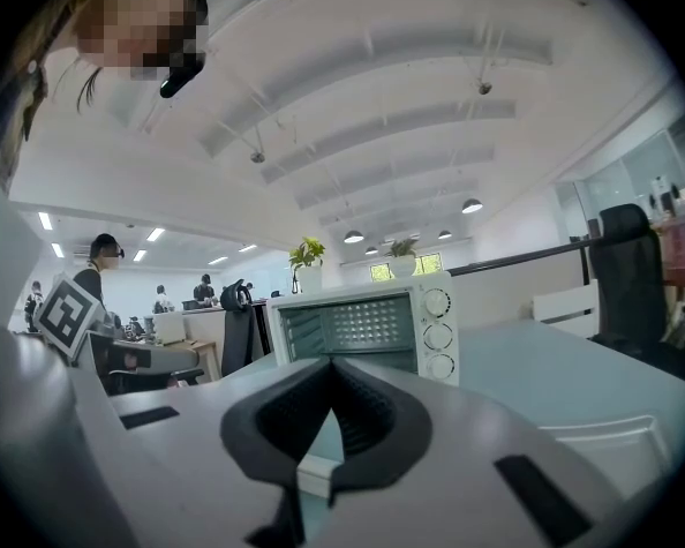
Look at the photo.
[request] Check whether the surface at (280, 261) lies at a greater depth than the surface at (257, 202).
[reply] yep
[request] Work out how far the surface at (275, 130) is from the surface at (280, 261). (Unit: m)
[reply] Straight line: 3.24 metres.
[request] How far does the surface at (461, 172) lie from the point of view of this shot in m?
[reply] Approximately 3.47 metres.
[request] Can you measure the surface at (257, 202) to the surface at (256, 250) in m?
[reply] 1.69 metres or so.
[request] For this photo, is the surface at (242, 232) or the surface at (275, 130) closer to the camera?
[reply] The surface at (275, 130), by the look of it.
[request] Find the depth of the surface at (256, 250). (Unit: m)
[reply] Its depth is about 4.70 metres.
